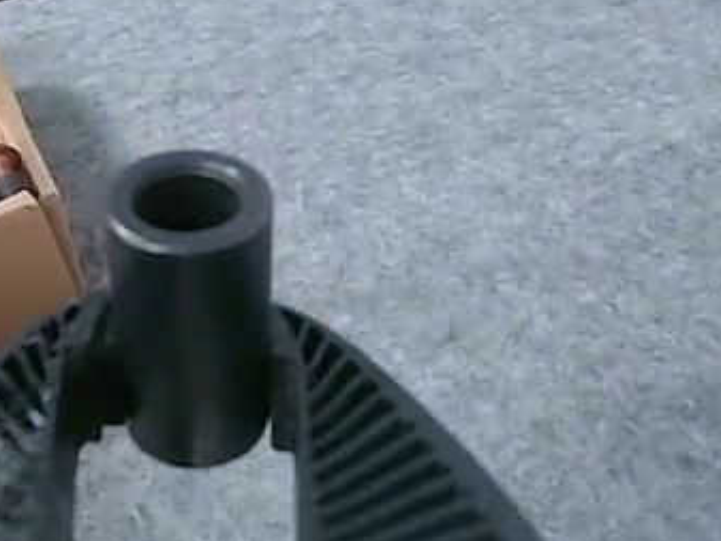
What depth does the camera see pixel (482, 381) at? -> 35.4 centimetres.
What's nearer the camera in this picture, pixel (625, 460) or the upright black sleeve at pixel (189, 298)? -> The upright black sleeve at pixel (189, 298).
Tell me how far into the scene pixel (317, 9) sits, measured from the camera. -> 51.4 centimetres.
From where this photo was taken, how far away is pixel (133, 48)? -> 51.0 centimetres.
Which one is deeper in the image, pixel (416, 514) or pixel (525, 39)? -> Pixel (525, 39).
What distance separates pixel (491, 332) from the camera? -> 36.8 centimetres.
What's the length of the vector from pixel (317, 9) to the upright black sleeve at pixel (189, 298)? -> 42.6 centimetres.
